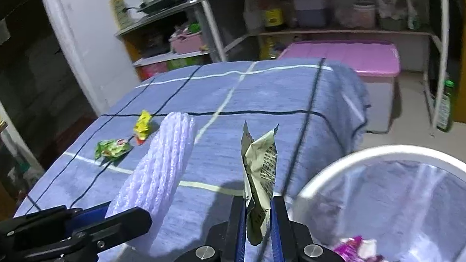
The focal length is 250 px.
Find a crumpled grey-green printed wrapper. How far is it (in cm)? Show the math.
Position in the image: (259, 167)
Opposite edges: (256, 245), (259, 138)
Size in pixels = √((259 − 256)² + (245 − 138)²) = 107 px
True size ≈ 6.7 cm
Distance from the camera = focal length × true size / size in pixels = 250 × 6.7 / 107 = 15.7 cm
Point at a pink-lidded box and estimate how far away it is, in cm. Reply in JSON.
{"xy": [341, 55], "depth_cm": 96.0}
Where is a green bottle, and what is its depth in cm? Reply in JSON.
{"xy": [446, 107], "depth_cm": 81.0}
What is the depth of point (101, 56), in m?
1.255
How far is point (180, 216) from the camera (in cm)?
26.6
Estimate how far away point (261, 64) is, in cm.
54.4
